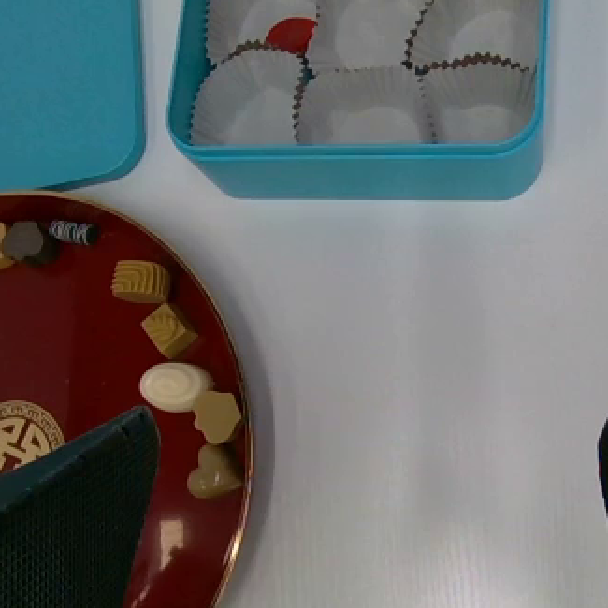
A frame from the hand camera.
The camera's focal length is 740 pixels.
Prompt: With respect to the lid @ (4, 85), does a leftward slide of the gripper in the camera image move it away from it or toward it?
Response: Toward it.

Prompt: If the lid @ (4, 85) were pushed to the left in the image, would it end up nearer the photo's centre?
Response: No.

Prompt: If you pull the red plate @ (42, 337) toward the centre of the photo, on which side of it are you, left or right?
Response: Right.

